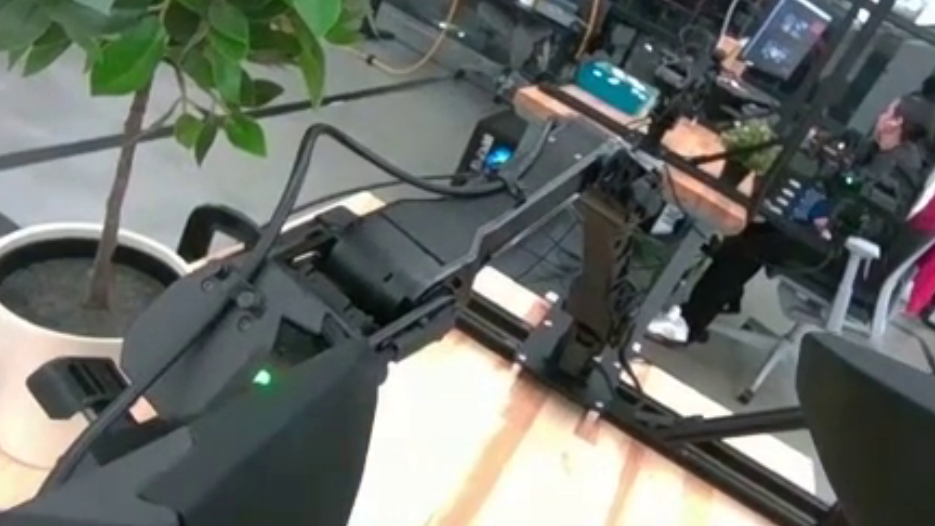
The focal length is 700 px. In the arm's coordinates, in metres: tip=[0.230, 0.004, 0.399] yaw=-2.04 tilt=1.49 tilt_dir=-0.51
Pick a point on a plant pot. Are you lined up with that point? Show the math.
Plant pot: pixel (48, 336)
Spot straight below the gripper: below the picture
Error right in the picture ≈ -0.192 m
Error up in the picture ≈ 0.266 m
Picture right, in the arm's axes = (cos(yaw), sin(yaw)) = (cos(-2.04), sin(-2.04)) = (-0.452, -0.892)
Picture up, in the arm's axes = (-sin(yaw), cos(yaw)) = (0.892, -0.452)
Move = error right * picture right + error up * picture up = -0.192 * (-0.452, -0.892) + 0.266 * (0.892, -0.452) = (0.324, 0.051) m
New position = tip + move = (0.230, 0.004) + (0.324, 0.051) = (0.554, 0.055) m
Length of the move = sqrt(0.324^2 + 0.051^2) = 0.328 m
Lined up (within 0.02 m)? 0.328 >= 0.02, so no
